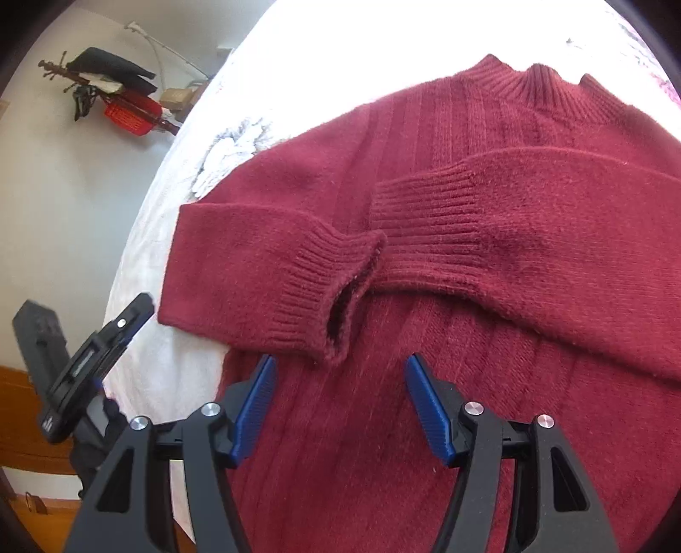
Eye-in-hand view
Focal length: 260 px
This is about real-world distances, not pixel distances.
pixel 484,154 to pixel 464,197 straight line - 1.5 inches.
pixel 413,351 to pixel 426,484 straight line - 3.0 inches.
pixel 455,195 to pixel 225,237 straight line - 7.6 inches.
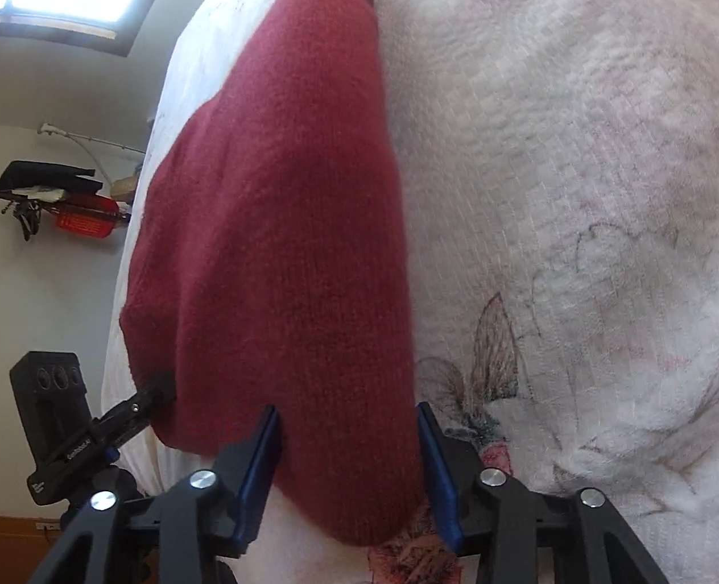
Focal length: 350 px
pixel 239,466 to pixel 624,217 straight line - 4.7 inches.
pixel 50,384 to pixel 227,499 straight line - 7.5 inches.
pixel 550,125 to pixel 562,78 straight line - 0.7 inches.
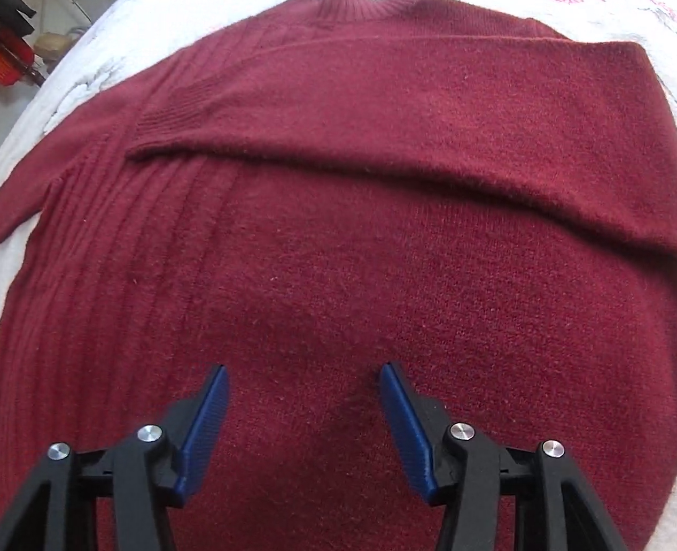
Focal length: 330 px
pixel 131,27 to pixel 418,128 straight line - 24.4 inches.
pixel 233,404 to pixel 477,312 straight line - 4.3 inches.
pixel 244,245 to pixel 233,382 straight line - 2.5 inches.
